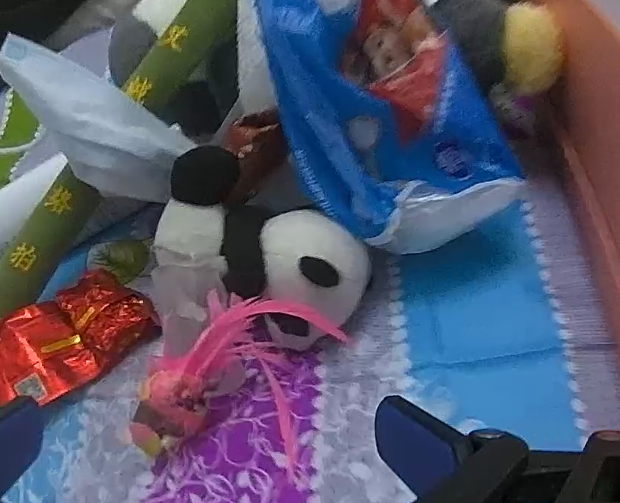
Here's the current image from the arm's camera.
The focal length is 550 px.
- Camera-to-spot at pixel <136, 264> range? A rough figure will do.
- around 32 cm
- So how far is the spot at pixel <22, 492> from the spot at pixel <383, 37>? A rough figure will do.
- around 28 cm
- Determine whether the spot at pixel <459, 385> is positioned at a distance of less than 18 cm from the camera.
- nope
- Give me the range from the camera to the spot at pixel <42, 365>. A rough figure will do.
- around 26 cm
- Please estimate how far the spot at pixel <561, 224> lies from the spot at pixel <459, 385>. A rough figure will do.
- around 11 cm
